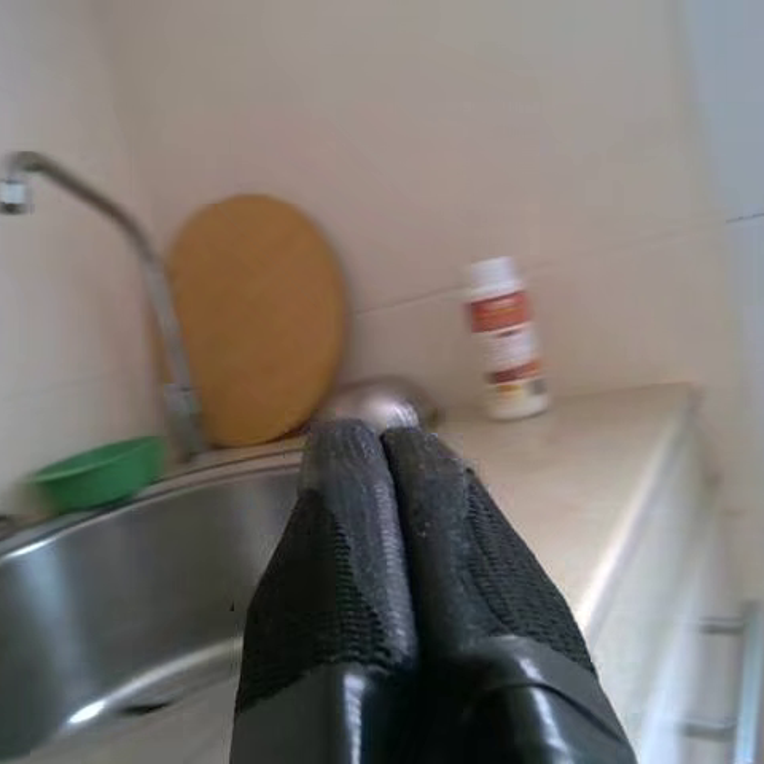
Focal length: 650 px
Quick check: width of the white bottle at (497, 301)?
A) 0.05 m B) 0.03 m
A) 0.05 m
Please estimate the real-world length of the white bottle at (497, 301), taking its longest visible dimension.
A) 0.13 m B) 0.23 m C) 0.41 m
A) 0.13 m
